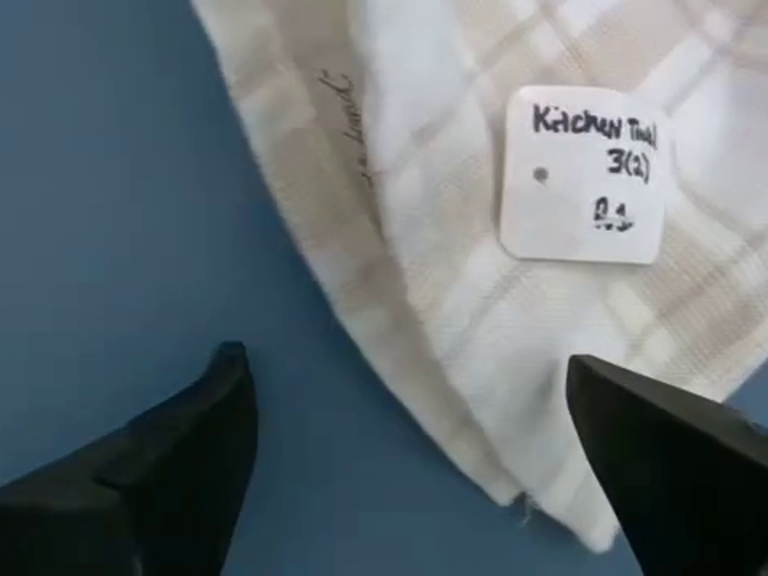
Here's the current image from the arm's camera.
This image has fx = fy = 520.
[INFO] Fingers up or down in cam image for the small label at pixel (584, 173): Up.
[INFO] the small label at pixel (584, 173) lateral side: Right.
